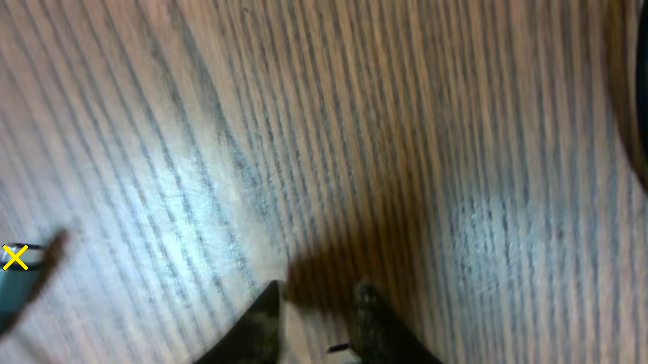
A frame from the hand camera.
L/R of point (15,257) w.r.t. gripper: left
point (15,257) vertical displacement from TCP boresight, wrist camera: 0.4 centimetres up
